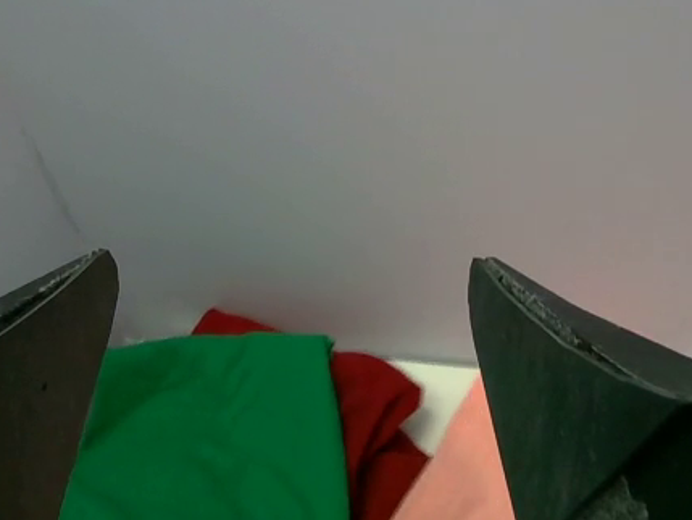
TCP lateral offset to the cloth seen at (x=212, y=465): Left by 66mm
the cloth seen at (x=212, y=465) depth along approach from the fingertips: 47mm
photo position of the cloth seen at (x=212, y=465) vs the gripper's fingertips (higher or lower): Lower
